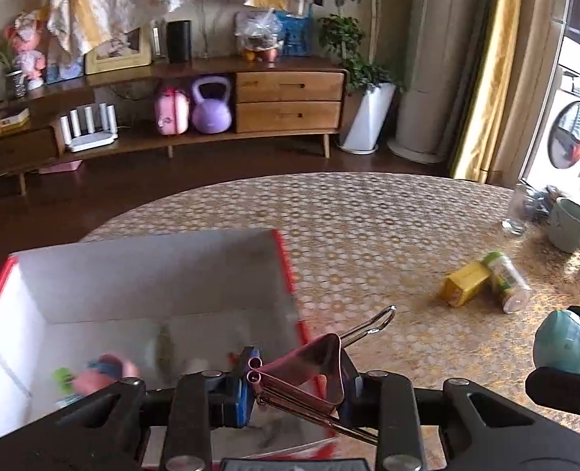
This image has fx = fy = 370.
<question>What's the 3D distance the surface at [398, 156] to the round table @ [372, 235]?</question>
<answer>A straight line from the surface at [398, 156] to the round table @ [372, 235] would be 159 centimetres long.</answer>
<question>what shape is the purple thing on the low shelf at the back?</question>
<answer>like a kettlebell, round with a loop handle</answer>
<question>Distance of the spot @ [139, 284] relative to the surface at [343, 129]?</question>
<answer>distance from the surface at [343, 129] to the spot @ [139, 284] is roughly 170 centimetres</answer>
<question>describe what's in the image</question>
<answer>A gripper holds a shiny metal utensil over a patterned table with an open red-edged white box on the left and a few small items on the right, with a wooden cabinet and a potted plant behind.</answer>
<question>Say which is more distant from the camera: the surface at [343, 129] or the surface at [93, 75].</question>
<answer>In this photo, of the surface at [343, 129] and the surface at [93, 75], the more distant one is the surface at [343, 129].</answer>
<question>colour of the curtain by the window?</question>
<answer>gold / yellow</answer>
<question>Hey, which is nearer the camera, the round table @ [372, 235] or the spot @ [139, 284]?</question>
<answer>In the depth comparison of the round table @ [372, 235] and the spot @ [139, 284], the closer one is the spot @ [139, 284].</answer>
